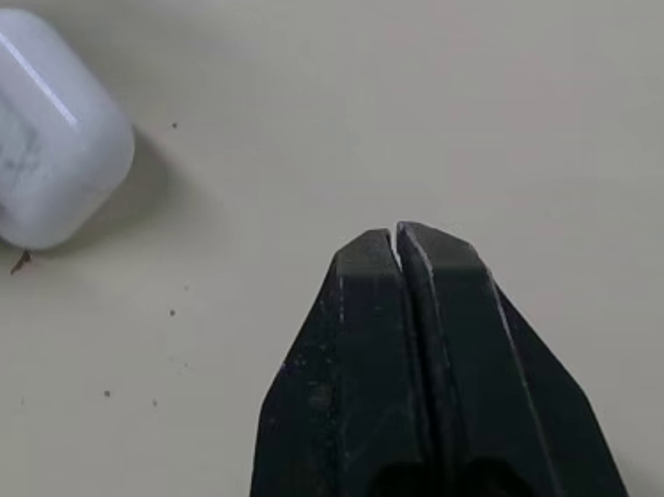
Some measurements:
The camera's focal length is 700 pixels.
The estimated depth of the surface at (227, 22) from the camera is 206 mm.
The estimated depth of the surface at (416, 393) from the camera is 66 mm.
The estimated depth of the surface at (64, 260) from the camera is 162 mm.
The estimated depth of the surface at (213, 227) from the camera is 164 mm.
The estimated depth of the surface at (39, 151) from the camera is 150 mm.
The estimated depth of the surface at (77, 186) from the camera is 152 mm.
